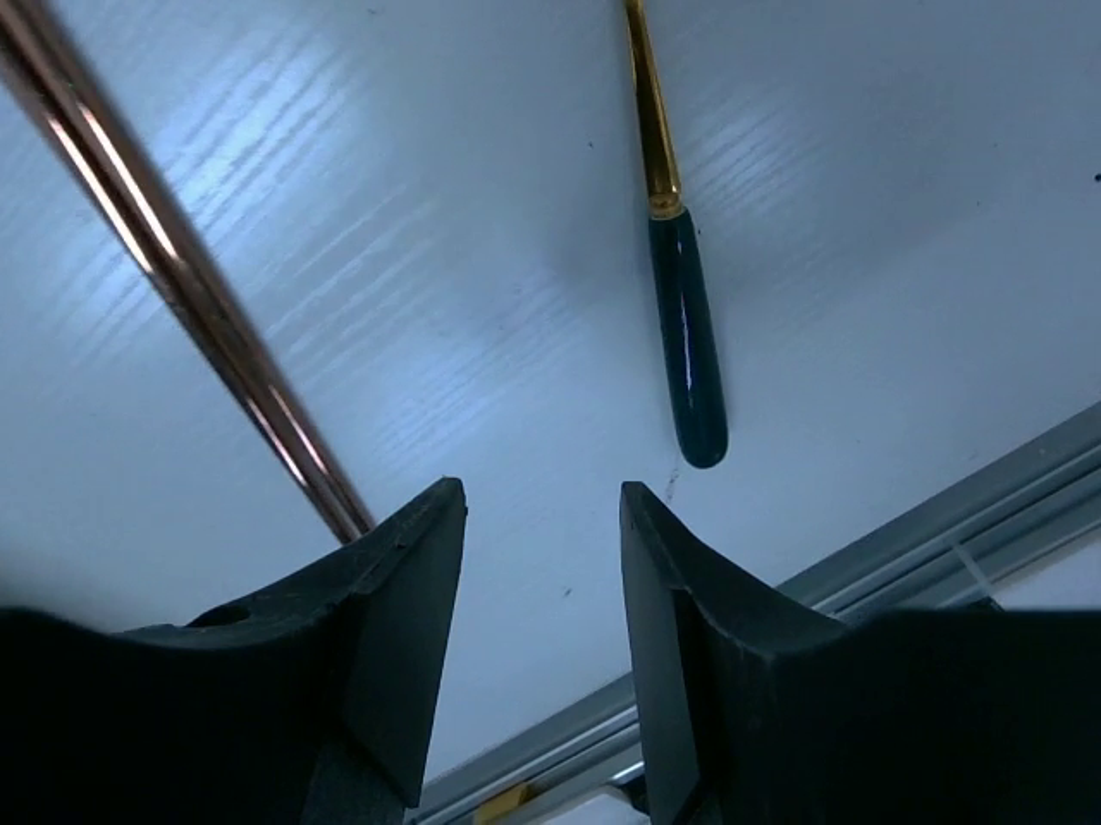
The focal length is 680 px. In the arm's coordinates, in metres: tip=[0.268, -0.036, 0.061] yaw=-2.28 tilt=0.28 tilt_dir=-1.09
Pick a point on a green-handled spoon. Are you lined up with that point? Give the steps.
Green-handled spoon: at (678, 274)
Going straight down, the gripper lands at: (527, 372)
Error right in the picture ≈ 0.039 m
Error up in the picture ≈ 0.032 m
Picture right, in the arm's axes = (cos(yaw), sin(yaw)) = (cos(-2.28), sin(-2.28)) = (-0.651, -0.759)
Picture up, in the arm's axes = (-sin(yaw), cos(yaw)) = (0.759, -0.651)
Move = error right × picture right + error up × picture up = 0.039 × (-0.651, -0.759) + 0.032 × (0.759, -0.651) = (-0.001, -0.050) m
Target = tip + move = (0.268, -0.036) + (-0.001, -0.050) = (0.267, -0.086) m
Length of the move = √((-0.001)² + (-0.050)²) = 0.050 m
Lined up (within 0.02 m)? 0.050 ≥ 0.02, so no
